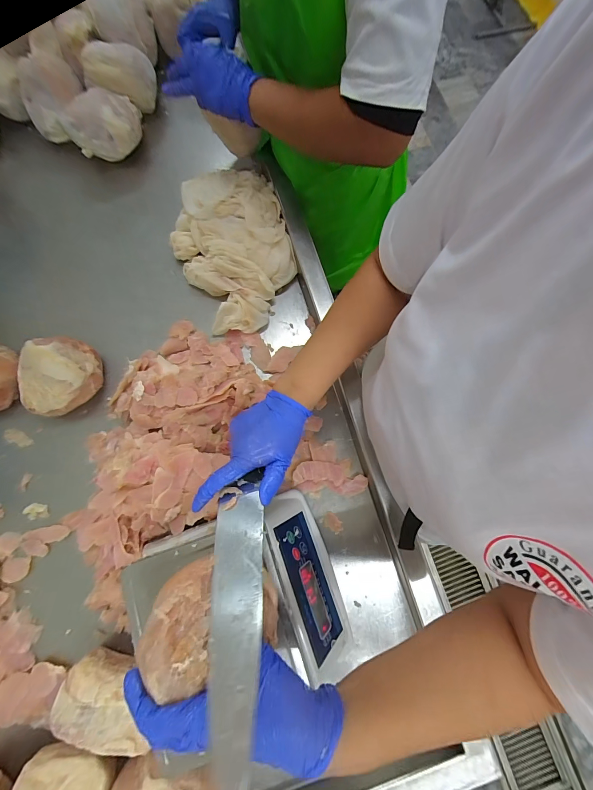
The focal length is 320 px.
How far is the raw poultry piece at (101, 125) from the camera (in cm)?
66.1
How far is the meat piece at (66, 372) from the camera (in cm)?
53.4
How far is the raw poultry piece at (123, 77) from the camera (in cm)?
68.5
